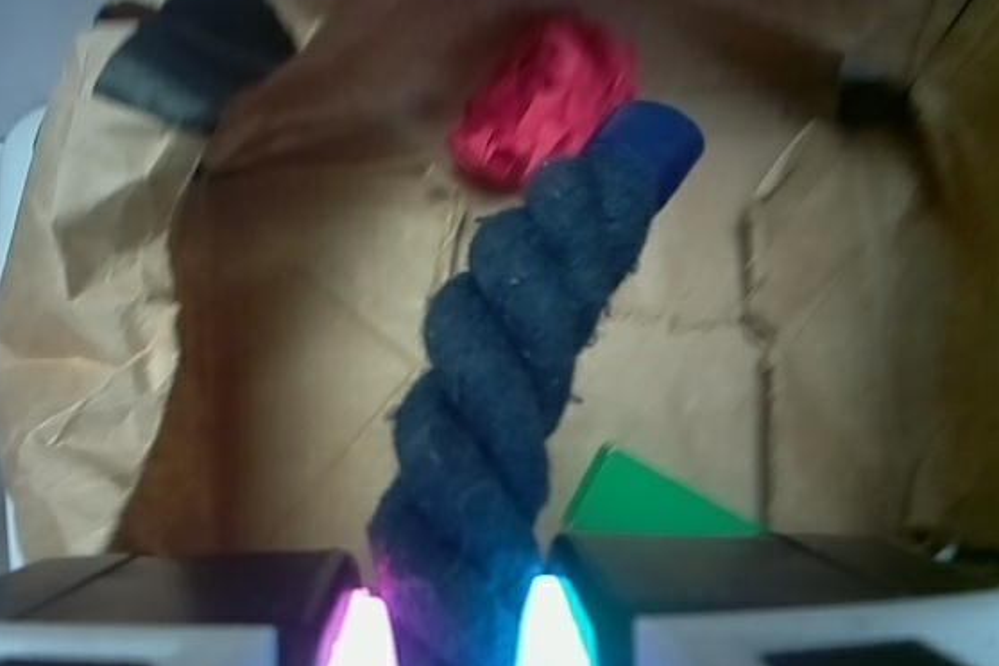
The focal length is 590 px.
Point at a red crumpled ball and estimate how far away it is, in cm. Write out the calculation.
Location: (539, 93)
Endpoints: (465, 177), (608, 34)
Apparent span = √((608 − 465)² + (177 − 34)²) = 202 px
True span ≈ 6.3 cm
Depth = focal length × true span / apparent span = 590 × 6.3 / 202 = 18.4 cm
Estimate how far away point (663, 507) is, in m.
0.187
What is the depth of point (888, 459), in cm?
19.2
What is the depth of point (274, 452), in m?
0.209
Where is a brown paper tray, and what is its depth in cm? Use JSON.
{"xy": [102, 392], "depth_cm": 10.9}
